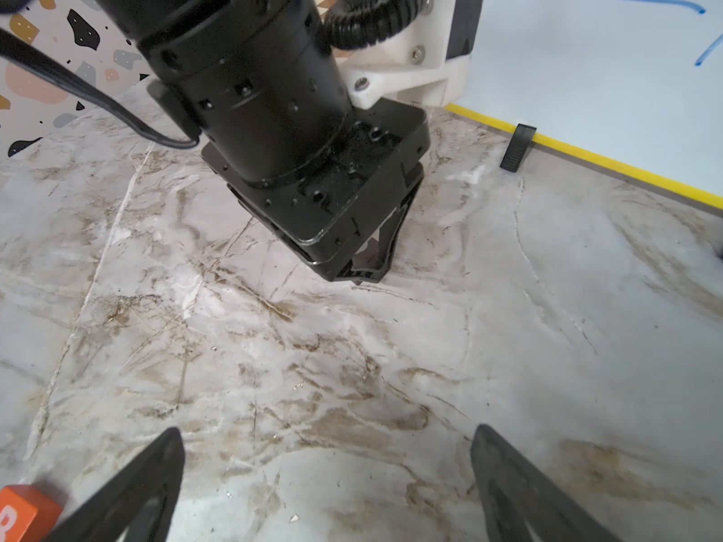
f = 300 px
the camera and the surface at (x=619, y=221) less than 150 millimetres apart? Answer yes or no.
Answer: No.
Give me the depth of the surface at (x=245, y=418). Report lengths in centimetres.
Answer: 17.1 centimetres.
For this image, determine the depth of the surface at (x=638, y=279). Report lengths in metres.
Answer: 0.205 metres.
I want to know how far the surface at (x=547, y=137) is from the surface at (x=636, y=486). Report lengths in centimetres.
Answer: 20.6 centimetres.
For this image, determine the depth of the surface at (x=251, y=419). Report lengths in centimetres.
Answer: 17.1 centimetres.
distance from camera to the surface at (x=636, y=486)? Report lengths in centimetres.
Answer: 15.3 centimetres.
